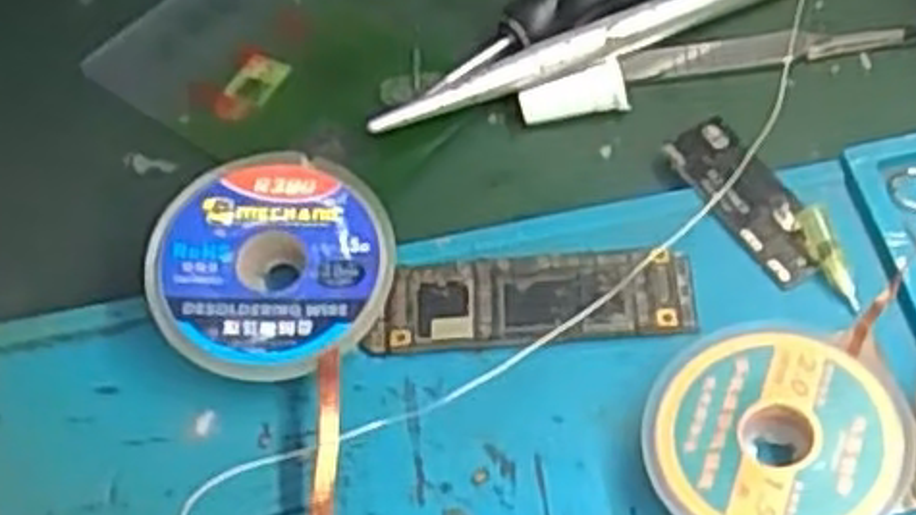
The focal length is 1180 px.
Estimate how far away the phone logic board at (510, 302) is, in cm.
23.0
